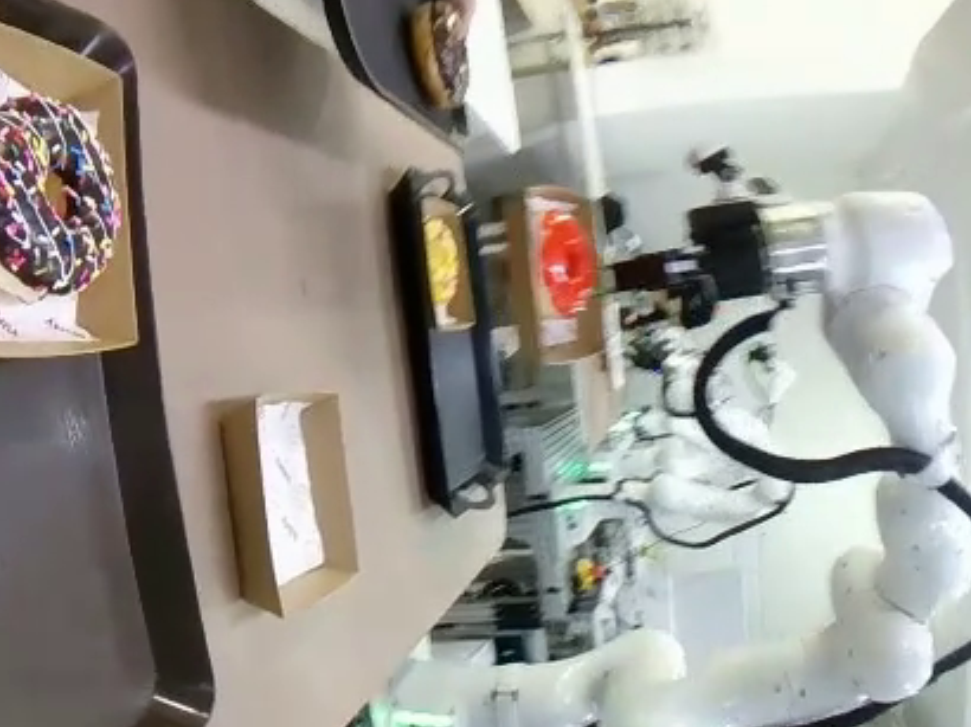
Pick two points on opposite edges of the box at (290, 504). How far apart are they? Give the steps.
Real span ≈ 15.0 cm
Edge pixels: (277, 396), (303, 608)
Apparent span = √((303 − 277)² + (608 − 396)²) = 214 px
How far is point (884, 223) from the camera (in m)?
0.700
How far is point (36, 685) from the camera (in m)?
0.346
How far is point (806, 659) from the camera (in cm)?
93.5
